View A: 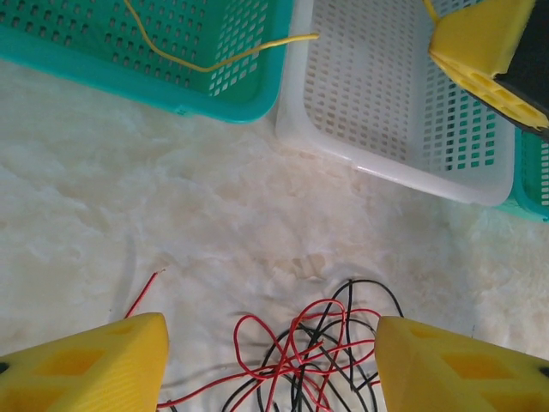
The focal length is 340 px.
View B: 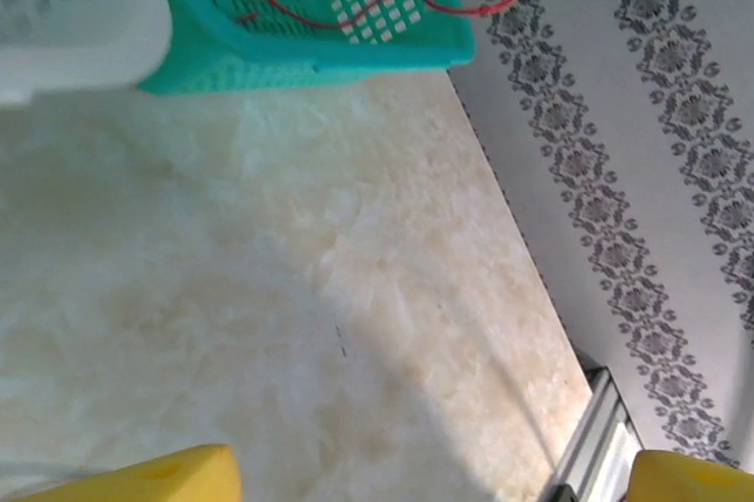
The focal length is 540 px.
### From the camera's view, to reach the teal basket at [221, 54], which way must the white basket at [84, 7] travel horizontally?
right

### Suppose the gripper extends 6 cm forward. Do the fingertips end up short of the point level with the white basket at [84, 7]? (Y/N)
Y

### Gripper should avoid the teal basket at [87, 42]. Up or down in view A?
down

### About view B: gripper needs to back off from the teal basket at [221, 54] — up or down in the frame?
down

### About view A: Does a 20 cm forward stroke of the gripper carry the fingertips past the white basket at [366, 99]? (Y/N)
N

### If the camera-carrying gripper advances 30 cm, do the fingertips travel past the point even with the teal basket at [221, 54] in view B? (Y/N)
Y

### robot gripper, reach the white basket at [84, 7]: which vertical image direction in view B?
up

